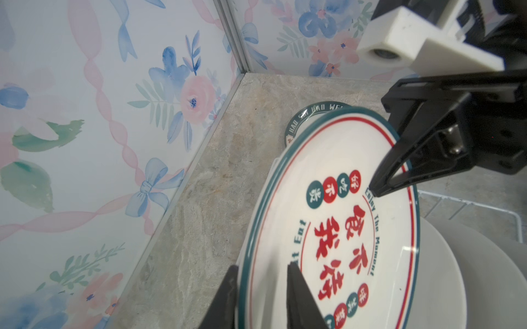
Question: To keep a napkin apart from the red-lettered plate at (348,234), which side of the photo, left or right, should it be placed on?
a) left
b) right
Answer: a

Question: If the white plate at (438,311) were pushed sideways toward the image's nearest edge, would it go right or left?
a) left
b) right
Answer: b

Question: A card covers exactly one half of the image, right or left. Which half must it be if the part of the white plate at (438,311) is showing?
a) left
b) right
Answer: a

